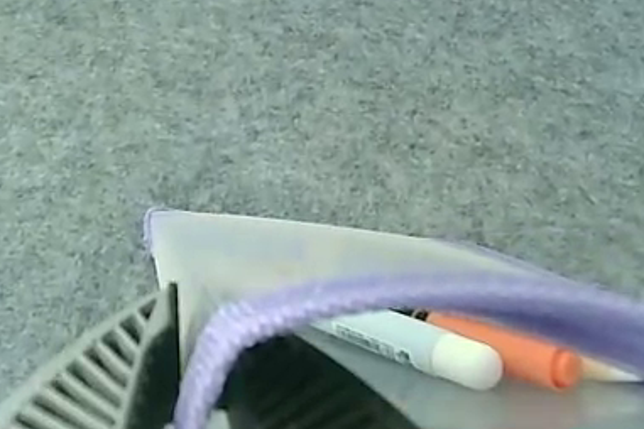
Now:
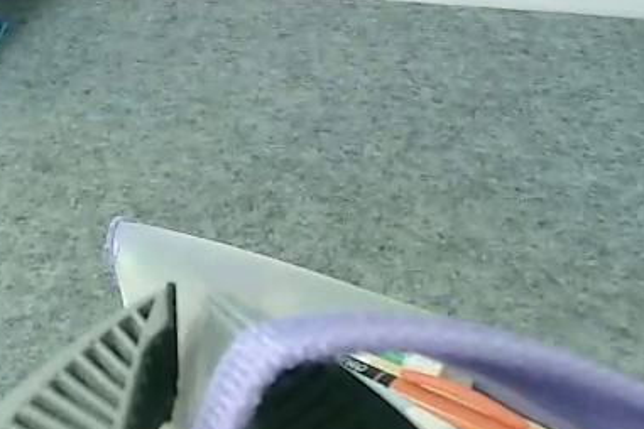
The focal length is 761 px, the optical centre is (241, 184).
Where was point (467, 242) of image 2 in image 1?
[503, 147]
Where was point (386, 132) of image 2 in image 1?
[432, 11]
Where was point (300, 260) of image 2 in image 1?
[324, 155]
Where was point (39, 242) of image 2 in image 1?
[52, 106]
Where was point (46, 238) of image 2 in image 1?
[59, 103]
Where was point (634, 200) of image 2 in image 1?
out of view
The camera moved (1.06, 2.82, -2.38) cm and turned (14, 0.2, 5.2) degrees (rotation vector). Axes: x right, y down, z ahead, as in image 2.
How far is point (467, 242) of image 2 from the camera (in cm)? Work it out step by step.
In image 1: (503, 147)
Lens distortion: small
Corrected for the turn = (503, 147) rotated by (-14, -0.2, -5.2) degrees = (508, 310)
Disparity in y = 310 - 242 = 68 px
Pixels from centre = 310 - 184 = 126 px
Depth = (focal length * move down - pixels from centre * move ahead) / disparity = (761 * 2.82 - 126 * (-2.38)) / 68 = (2146.02 - (-299.88)) / 68 = 2445.9 / 68 = 36.0 cm
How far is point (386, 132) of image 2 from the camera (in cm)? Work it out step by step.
In image 1: (432, 11)
Lens distortion: small
Corrected for the turn = (432, 11) rotated by (-14, -0.2, -5.2) degrees = (416, 184)
Disparity in y = 184 - 132 = 52 px
Pixels from centre = 184 - 184 = 0 px
Depth = (focal length * move down - pixels from centre * move ahead) / disparity = (761 * 2.82 - 0 * (-2.38)) / 52 = (2146.02 - 0) / 52 = 2146.02 / 52 = 41.3 cm
